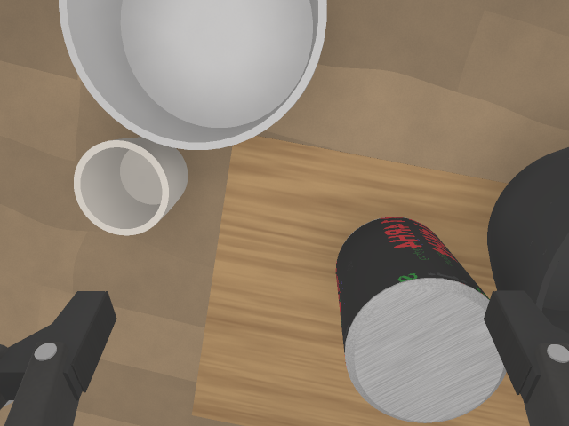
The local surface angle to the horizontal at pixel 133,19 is 0°.
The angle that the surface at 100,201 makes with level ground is 87°.
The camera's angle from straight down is 15°.
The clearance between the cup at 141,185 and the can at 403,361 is 4.2 in.
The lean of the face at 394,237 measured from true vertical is 0°.
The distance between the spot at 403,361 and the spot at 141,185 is 7.8 in.
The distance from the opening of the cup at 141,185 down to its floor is 1.9 in.
